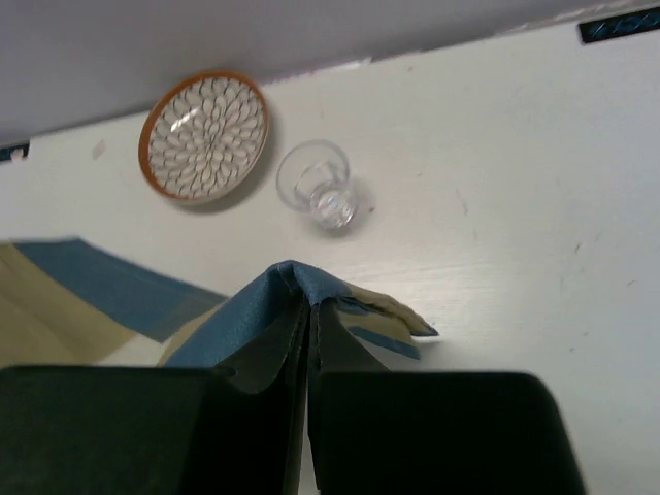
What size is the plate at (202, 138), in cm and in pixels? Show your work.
True span ≈ 20.6 cm
Edge pixels: (154, 188), (256, 86)
Span in pixels = sqrt((256 - 154)^2 + (188 - 86)^2) = 144 px
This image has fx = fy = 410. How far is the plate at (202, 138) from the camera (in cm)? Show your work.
Depth = focal length * true span / span in pixels = 410 * 20.6 / 144 = 58.7 cm
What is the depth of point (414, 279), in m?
0.472
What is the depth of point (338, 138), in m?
0.548
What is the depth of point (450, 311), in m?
0.453
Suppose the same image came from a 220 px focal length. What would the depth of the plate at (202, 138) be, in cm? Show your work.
Depth = focal length * true span / span in pixels = 220 * 20.6 / 144 = 31.5 cm
